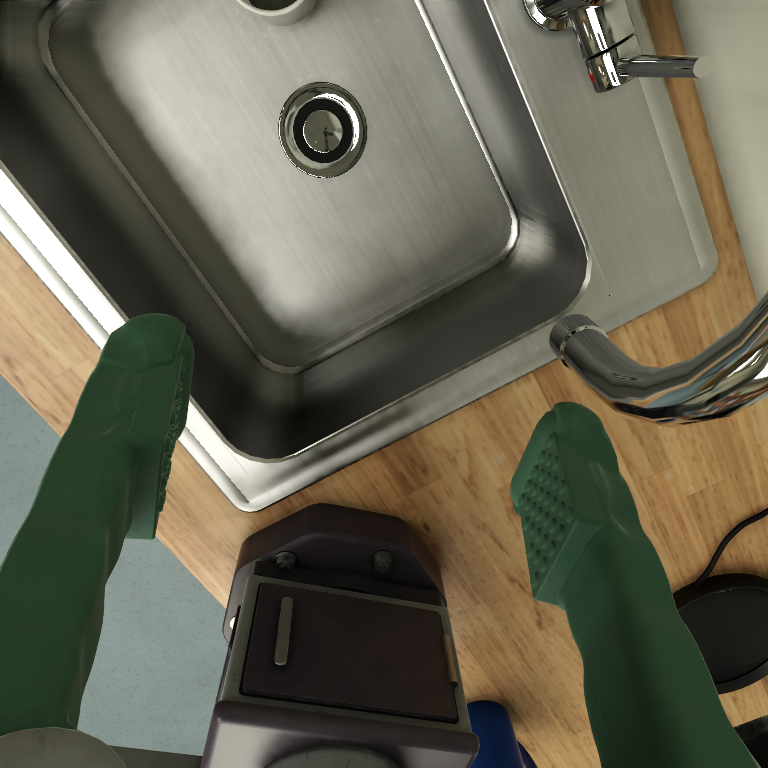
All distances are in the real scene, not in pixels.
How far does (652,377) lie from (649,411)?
0.013 m

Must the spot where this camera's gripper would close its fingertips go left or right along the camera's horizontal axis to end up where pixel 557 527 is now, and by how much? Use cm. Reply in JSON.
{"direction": "right", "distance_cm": 3.7}

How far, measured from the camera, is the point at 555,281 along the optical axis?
1.851 ft

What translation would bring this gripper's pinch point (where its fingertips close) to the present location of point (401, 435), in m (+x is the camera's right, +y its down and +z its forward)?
(0.021, 0.042, 0.433)

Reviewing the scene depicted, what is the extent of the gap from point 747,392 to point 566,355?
0.381 feet

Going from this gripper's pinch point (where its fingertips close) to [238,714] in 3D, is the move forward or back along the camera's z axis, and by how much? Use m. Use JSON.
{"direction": "forward", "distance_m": 0.284}

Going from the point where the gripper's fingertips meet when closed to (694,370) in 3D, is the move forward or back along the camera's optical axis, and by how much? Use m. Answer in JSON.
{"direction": "forward", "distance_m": 0.057}

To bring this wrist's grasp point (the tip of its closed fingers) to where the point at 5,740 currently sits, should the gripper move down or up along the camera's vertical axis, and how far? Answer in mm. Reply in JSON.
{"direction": "down", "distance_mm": 23}

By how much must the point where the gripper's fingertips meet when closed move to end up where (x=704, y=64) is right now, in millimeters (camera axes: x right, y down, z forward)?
(170, -173, 170)

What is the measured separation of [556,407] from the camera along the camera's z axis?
0.134m

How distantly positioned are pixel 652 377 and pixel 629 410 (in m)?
0.020

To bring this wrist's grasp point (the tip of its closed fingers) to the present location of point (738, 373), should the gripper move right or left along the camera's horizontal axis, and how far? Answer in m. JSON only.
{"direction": "right", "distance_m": 0.111}

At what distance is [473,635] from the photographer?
0.696 m

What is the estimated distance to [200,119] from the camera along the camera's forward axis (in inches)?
23.56

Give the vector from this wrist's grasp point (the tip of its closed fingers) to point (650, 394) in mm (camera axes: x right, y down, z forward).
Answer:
(102, -4, 80)

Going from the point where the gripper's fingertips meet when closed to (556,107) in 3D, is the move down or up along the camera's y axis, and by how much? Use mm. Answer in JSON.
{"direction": "up", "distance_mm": 220}

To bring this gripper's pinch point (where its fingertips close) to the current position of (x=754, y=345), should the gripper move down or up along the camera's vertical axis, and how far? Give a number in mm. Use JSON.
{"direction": "up", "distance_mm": 19}

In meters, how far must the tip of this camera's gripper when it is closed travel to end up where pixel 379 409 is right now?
0.425

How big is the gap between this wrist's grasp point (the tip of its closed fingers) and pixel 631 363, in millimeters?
157

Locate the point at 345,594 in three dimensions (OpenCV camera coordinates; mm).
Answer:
(-36, 198, 553)
